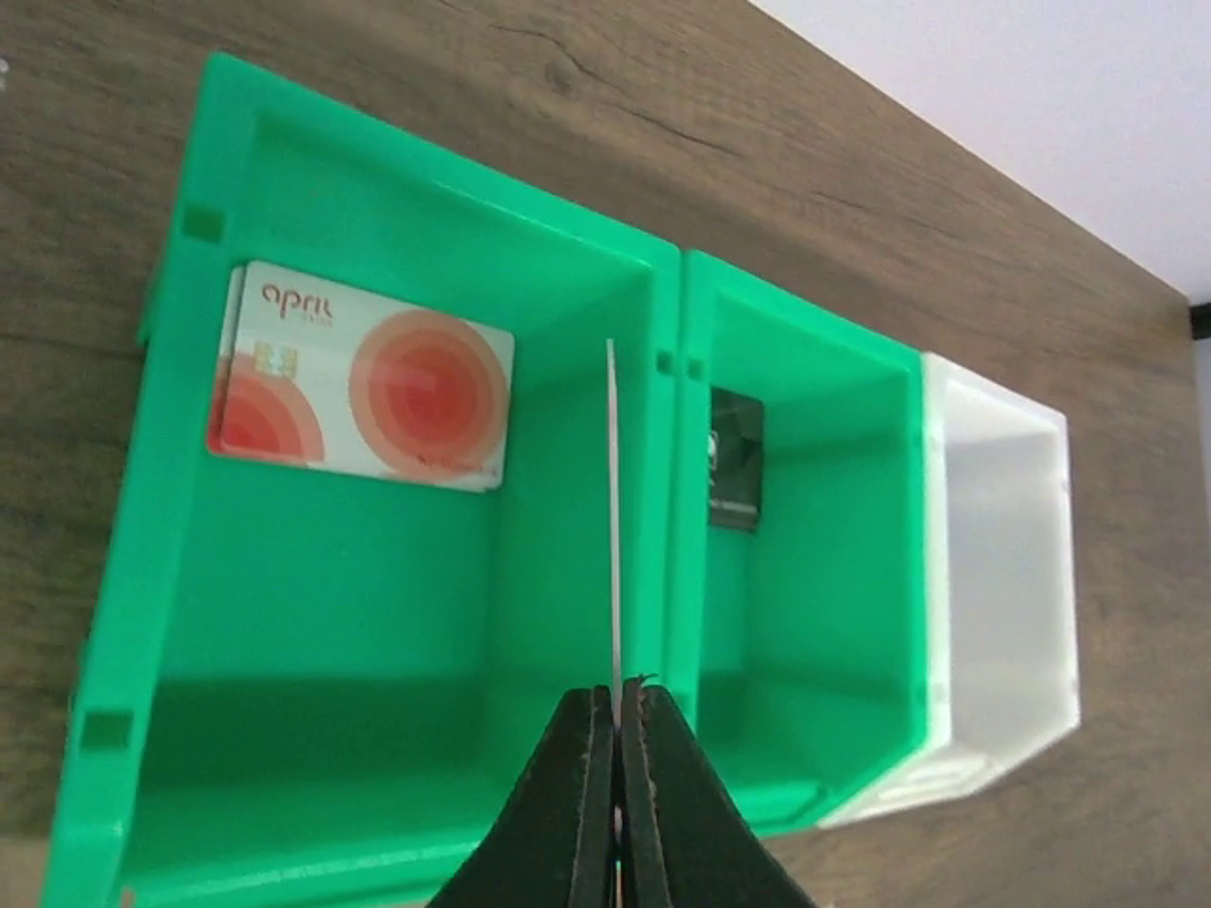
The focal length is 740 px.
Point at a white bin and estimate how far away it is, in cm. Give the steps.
Position in the image: (998, 515)
Opposite edges: (944, 798), (1033, 401)
Apparent size = √((1033 − 944)² + (798 − 401)²) = 407 px
True size ≈ 18.2 cm
Distance from the camera = focal length × true size / apparent size = 740 × 18.2 / 407 = 33.1 cm
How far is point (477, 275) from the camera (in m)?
0.215
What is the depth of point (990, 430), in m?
0.344
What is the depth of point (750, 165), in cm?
35.2
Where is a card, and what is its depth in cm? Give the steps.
Position in the image: (351, 379)
Opposite edges: (352, 472), (377, 296)
Apparent size = √((377 − 352)² + (472 − 296)²) = 178 px
True size ≈ 5.4 cm
Distance from the camera = focal length × true size / apparent size = 740 × 5.4 / 178 = 22.4 cm
